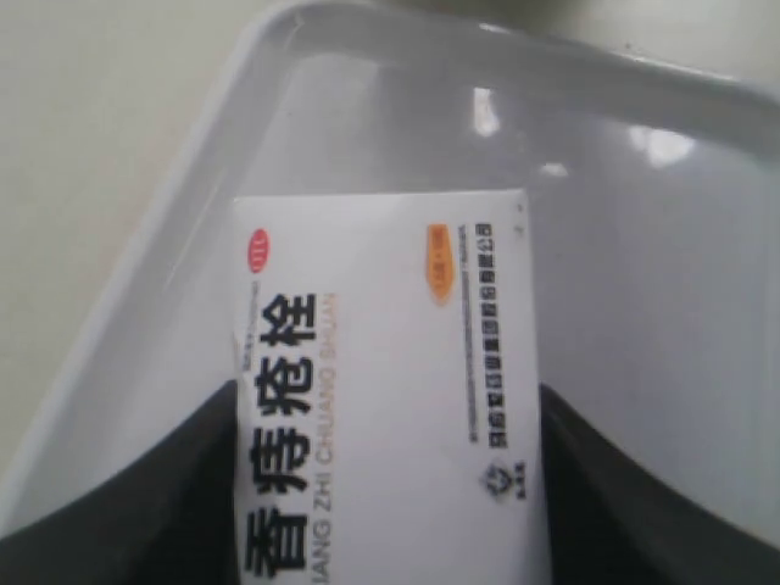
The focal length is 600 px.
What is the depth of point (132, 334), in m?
0.173
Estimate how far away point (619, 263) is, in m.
0.174
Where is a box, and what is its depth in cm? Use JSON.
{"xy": [388, 468], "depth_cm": 8.7}
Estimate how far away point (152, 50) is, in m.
0.225
